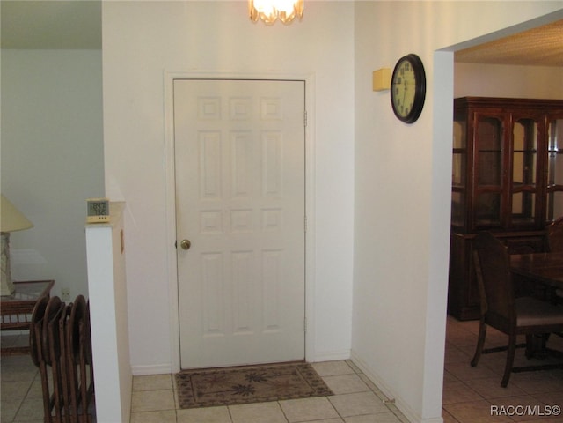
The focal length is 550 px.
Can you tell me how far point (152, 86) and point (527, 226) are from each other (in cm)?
354

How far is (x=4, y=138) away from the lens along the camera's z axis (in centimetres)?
468

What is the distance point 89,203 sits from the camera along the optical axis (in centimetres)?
269

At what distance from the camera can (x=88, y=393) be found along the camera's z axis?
117 inches

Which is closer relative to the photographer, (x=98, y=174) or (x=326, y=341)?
(x=326, y=341)

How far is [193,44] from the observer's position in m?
3.62

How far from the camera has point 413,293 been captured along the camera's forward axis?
10.1 feet

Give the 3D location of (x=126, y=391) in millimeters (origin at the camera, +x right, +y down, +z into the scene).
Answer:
(-890, 1031, 3143)

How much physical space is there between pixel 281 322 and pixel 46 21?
268cm

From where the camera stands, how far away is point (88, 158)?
4812 mm

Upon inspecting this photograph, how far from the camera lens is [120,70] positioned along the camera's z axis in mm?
3543

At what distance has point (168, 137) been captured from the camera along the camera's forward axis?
364 cm

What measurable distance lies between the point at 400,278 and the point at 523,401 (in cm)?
112

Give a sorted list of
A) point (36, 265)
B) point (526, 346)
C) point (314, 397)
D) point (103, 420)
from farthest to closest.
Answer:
point (36, 265) > point (526, 346) > point (314, 397) > point (103, 420)

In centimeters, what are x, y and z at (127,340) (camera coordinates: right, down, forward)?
(-98, 82, 349)

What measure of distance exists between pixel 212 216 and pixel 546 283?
220cm

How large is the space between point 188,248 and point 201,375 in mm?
869

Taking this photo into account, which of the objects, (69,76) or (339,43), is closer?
(339,43)

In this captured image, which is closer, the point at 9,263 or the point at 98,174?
the point at 9,263

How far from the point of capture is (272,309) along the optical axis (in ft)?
12.8

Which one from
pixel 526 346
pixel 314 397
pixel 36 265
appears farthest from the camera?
pixel 36 265

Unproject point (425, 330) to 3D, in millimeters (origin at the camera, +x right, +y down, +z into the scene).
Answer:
(775, 642, 2955)

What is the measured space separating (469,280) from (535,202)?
0.97m
